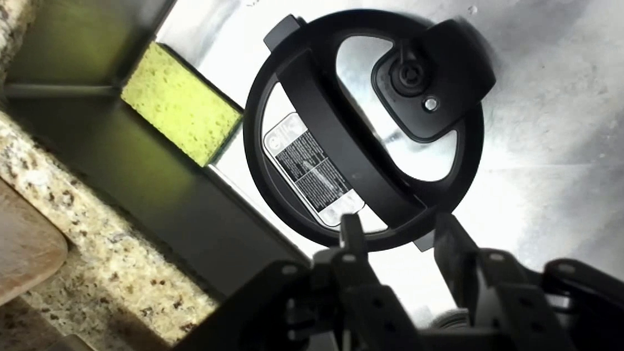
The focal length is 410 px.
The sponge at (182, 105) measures 7.1 centimetres across.
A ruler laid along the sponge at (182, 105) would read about 11.8 centimetres.
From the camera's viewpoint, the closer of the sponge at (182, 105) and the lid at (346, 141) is the lid.
